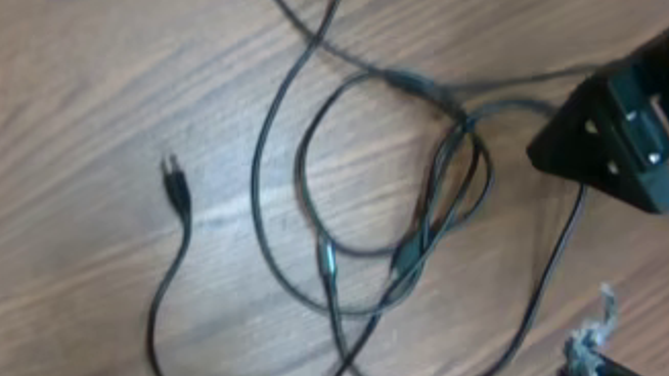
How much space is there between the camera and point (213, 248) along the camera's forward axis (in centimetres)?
46.7

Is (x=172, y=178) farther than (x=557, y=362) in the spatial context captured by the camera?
No

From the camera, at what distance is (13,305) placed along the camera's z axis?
17.00 inches

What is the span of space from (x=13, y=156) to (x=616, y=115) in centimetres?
37.2

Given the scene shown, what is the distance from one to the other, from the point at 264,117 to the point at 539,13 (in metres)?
0.235

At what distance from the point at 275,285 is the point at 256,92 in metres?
0.140

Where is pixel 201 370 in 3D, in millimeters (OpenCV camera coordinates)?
(-93, 125, 456)

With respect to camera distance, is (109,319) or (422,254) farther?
(422,254)

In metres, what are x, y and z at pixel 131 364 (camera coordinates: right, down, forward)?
(-0.139, 0.120, 0.446)

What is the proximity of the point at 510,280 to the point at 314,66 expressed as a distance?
21.3 centimetres

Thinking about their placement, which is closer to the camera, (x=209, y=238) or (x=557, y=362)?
(x=209, y=238)

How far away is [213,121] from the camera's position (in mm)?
476

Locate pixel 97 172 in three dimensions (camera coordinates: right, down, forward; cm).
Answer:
(-16.9, -1.0, 45.4)

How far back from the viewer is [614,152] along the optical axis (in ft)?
1.014

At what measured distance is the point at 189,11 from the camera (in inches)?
18.92

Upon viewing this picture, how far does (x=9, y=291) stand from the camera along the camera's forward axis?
0.432 m

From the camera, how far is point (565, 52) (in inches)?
21.41

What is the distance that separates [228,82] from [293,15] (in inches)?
2.89

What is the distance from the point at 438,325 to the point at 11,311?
0.981 ft

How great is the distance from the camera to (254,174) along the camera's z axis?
18.80 inches

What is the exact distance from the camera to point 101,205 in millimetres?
452
